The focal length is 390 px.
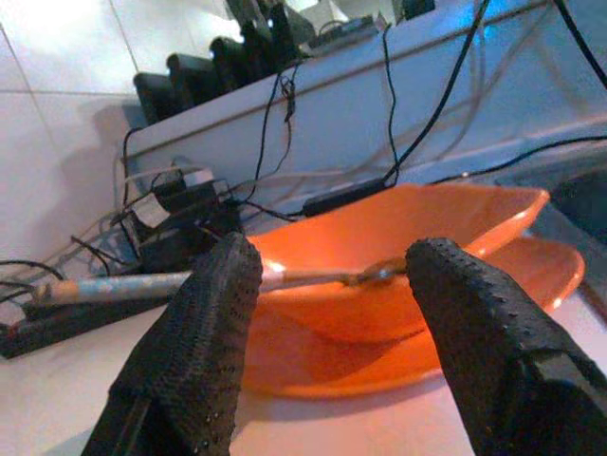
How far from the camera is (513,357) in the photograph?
6.0 centimetres

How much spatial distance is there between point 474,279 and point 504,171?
1.664ft

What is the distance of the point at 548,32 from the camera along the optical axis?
0.48 meters

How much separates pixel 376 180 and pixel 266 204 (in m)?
0.20

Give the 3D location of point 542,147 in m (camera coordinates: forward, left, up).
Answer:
(0.519, -0.322, 0.113)

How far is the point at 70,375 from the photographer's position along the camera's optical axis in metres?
0.33

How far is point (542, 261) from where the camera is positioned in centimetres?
21.7

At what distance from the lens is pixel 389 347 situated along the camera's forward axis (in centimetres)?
20.0

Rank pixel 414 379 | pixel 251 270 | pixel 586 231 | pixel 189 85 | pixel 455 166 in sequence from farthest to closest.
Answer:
1. pixel 189 85
2. pixel 455 166
3. pixel 586 231
4. pixel 414 379
5. pixel 251 270

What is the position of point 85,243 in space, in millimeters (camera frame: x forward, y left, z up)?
(609, 355, -21)

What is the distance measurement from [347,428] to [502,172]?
17.91 inches

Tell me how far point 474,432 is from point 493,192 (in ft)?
0.65

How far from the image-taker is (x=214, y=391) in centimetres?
6.6

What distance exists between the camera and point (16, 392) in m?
0.33

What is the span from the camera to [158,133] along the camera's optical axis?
0.70 meters

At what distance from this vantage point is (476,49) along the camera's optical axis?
50.7 cm

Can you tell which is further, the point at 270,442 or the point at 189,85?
the point at 189,85

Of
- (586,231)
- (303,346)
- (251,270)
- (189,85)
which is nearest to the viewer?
(251,270)

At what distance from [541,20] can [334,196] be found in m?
0.35

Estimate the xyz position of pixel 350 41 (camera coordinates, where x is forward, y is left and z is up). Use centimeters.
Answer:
(52.7, -5.9, 26.2)

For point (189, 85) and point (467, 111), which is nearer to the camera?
point (467, 111)

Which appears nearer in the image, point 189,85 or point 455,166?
point 455,166

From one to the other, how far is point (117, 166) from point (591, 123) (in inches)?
30.56
